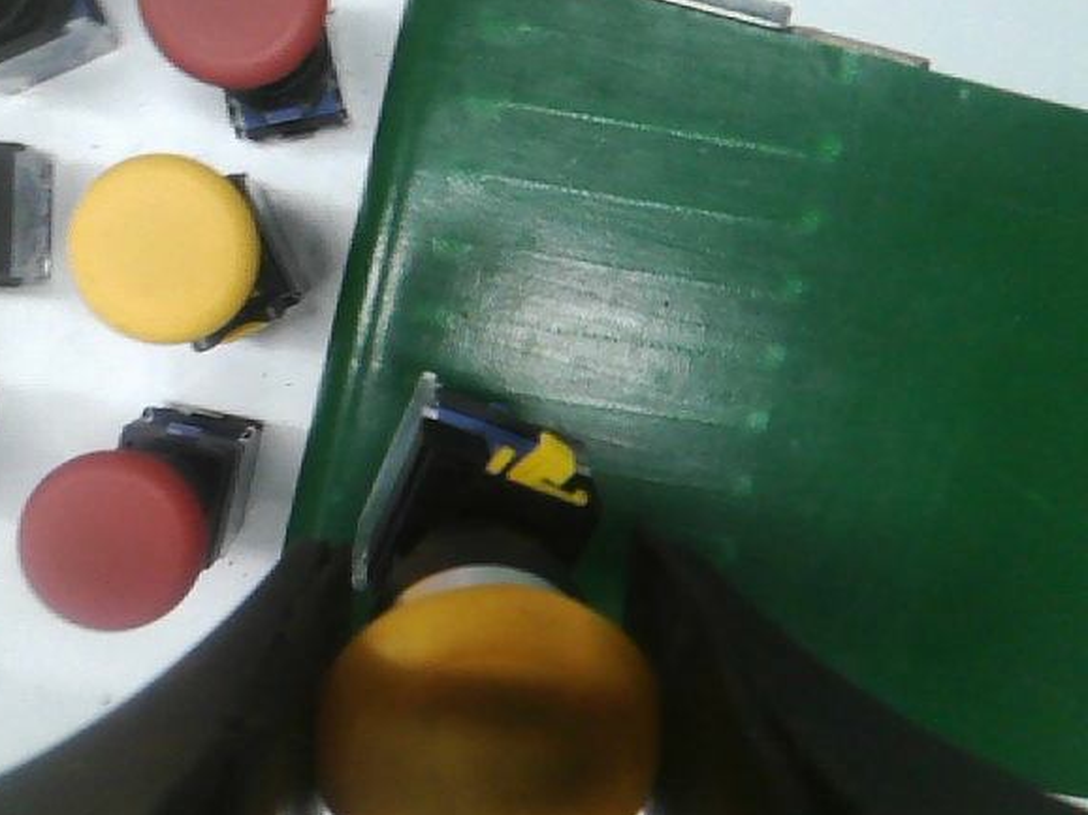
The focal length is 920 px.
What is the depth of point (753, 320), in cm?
20.1
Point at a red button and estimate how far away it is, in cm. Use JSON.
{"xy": [115, 535], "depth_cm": 19.3}
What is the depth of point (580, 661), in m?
0.102
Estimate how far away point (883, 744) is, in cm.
7.5
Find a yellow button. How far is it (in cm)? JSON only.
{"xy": [160, 239], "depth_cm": 18.8}
